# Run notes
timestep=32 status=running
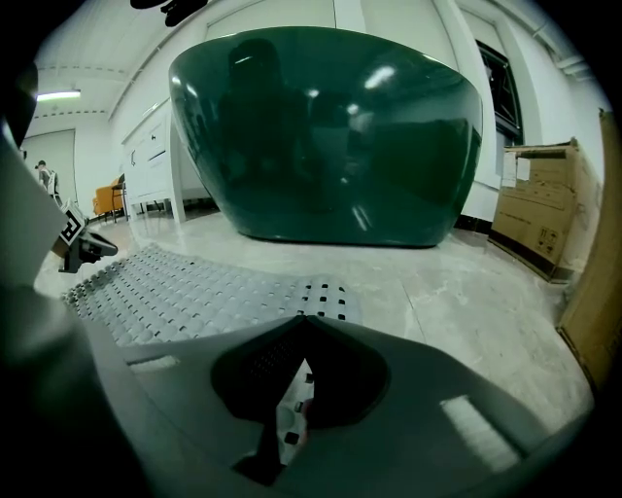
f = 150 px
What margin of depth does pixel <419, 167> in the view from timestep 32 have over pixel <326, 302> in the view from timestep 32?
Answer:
around 38 millimetres
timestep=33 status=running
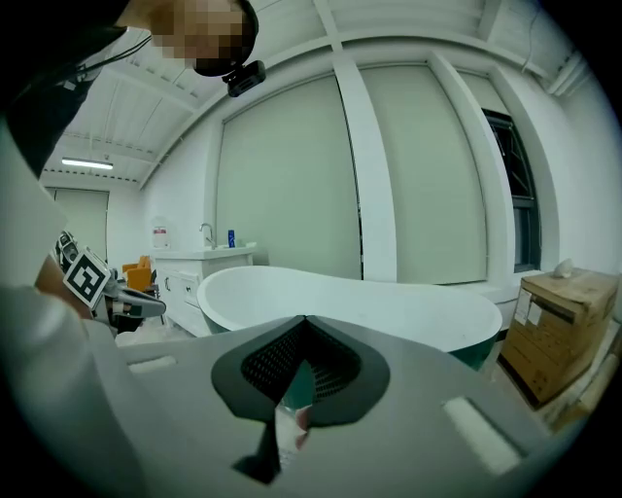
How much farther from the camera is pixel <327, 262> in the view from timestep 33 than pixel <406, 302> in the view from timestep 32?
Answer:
951 millimetres
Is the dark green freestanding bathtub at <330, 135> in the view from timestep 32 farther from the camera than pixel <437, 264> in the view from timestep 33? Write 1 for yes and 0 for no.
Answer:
0
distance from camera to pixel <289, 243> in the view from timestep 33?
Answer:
around 1276 millimetres
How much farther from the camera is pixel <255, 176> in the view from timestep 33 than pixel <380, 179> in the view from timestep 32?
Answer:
1082 millimetres
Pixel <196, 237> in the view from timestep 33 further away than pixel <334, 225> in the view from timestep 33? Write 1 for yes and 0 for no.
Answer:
1
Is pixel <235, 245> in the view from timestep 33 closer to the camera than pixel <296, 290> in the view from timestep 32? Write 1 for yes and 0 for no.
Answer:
0
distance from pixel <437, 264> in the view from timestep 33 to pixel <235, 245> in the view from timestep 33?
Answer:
around 1547 millimetres
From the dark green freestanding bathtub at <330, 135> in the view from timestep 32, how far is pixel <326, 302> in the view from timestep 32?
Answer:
around 285 millimetres
